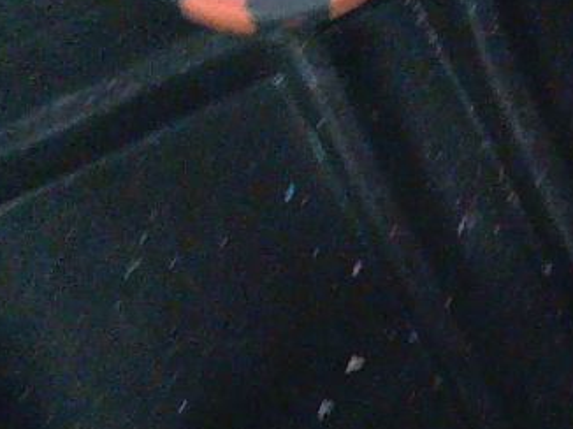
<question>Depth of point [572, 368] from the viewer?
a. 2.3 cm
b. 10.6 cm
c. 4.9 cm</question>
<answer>b</answer>
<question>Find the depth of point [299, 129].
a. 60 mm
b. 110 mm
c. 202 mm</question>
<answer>b</answer>
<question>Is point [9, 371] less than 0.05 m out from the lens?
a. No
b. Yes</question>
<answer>a</answer>
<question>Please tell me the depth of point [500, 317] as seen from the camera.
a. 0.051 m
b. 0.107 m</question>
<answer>b</answer>
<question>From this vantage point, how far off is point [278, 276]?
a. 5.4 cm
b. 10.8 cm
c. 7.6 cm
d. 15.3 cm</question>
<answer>b</answer>
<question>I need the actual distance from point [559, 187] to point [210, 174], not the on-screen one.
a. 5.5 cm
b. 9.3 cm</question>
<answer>a</answer>
